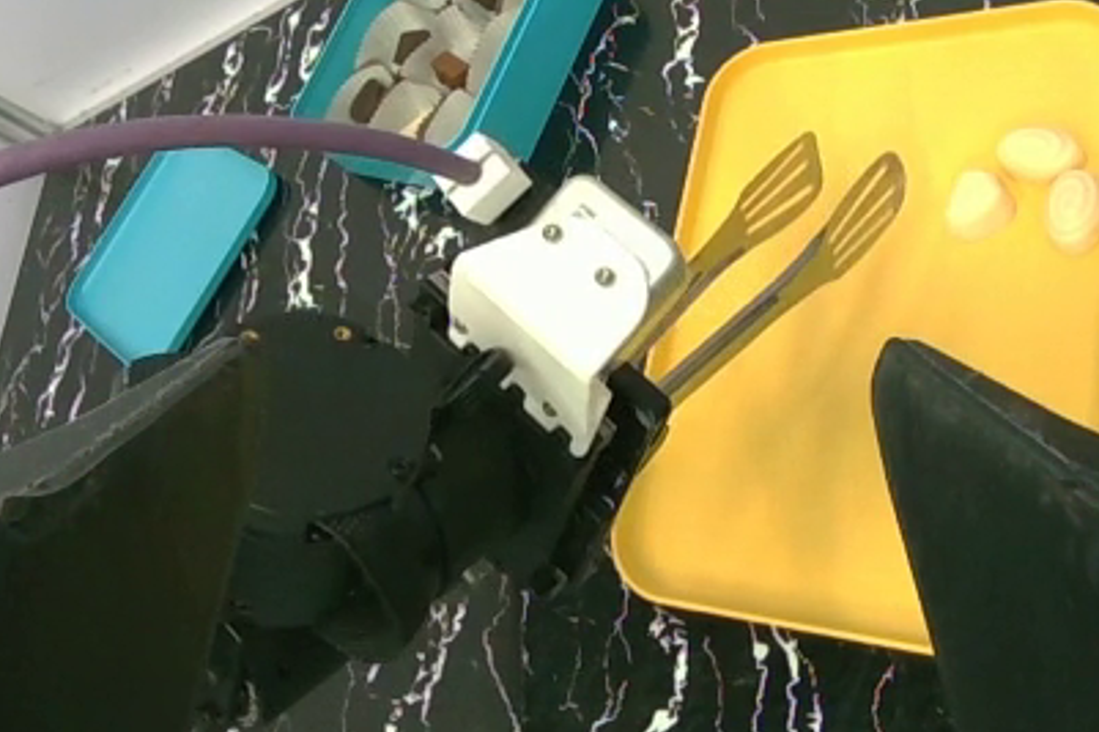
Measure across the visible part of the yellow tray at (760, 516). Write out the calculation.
Actual size: about 30.7 cm
Opposite edges: (833, 634), (951, 17)
Size in the image = sqrt((951 - 833)^2 + (634 - 17)^2) = 628 px
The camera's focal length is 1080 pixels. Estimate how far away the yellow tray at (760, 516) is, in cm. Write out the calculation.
Distance from the camera = focal length * actual size / size in the image = 1080 * 30.7 / 628 = 52.8 cm
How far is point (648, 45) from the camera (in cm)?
68.0
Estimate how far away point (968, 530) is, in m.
0.114
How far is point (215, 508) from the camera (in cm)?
13.1
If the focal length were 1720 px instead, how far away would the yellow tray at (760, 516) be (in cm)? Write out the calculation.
Distance from the camera = focal length * actual size / size in the image = 1720 * 30.7 / 628 = 84.1 cm
